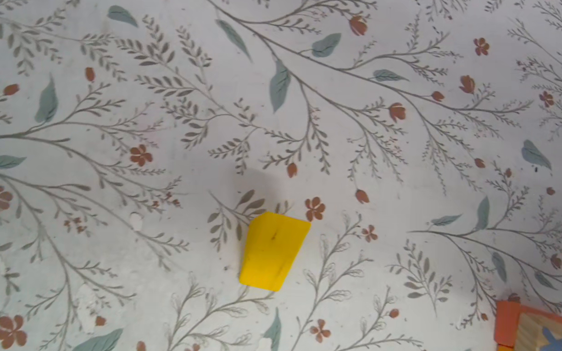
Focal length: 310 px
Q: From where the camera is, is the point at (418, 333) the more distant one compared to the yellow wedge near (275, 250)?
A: yes
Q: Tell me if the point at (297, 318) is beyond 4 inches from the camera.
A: yes
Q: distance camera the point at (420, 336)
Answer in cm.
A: around 23.3 centimetres
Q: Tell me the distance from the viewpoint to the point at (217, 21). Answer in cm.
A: around 24.4 centimetres
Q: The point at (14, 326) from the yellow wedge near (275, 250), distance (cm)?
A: around 16.2 centimetres
